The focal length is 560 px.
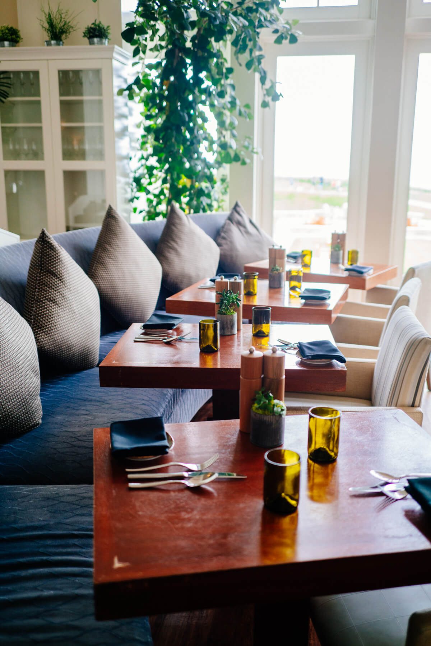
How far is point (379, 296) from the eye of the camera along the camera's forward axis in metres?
3.38

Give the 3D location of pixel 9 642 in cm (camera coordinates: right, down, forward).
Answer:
(-33, 52, 91)

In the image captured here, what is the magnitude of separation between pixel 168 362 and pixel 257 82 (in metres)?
3.31

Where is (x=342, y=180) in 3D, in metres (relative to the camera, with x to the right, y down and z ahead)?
(1.01, -1.13, 4.48)

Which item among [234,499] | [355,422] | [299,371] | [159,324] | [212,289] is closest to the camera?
[234,499]

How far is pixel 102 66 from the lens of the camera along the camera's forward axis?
164 inches

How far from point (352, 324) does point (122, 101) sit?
2.68 metres

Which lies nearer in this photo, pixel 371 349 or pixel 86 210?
pixel 371 349

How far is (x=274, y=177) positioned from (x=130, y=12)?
1726 mm

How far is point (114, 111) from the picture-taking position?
4203 millimetres

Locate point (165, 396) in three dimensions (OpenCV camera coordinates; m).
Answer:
(-0.19, 0.28, 2.10)

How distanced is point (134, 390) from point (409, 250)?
123 inches

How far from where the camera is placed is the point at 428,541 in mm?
850

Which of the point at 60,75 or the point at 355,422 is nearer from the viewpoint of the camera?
the point at 355,422

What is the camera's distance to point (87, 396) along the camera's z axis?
1.95 m

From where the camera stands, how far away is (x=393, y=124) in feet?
13.5

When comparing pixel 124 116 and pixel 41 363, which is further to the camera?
pixel 124 116

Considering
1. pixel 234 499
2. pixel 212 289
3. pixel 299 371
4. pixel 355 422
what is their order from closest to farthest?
pixel 234 499 < pixel 355 422 < pixel 299 371 < pixel 212 289

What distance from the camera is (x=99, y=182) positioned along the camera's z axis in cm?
436

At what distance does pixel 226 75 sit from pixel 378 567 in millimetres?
3545

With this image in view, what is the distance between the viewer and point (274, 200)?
4621 millimetres

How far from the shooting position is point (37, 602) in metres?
1.00

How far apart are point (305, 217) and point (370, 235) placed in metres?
0.59
